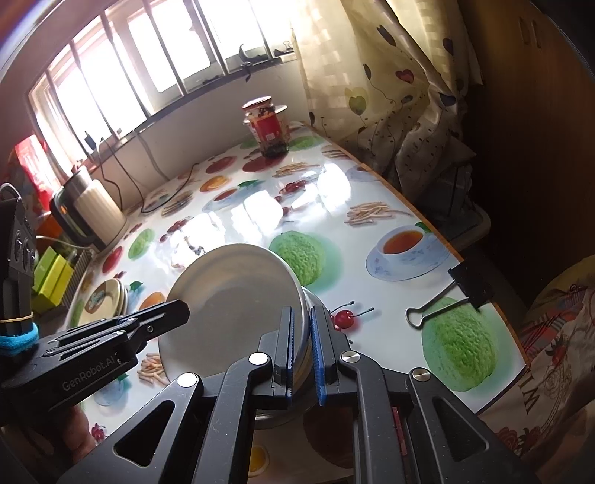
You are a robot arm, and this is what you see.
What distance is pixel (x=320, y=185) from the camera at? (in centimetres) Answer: Around 35.1 cm.
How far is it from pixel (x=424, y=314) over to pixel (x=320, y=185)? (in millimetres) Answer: Straight line: 250 mm.
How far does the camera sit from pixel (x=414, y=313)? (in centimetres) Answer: Its depth is about 18.2 cm.
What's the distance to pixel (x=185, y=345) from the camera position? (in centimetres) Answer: It's roughly 14.5 cm from the lens.
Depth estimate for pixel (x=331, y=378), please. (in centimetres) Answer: Roughly 7.0 cm.
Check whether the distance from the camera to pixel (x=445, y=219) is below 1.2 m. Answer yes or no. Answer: yes
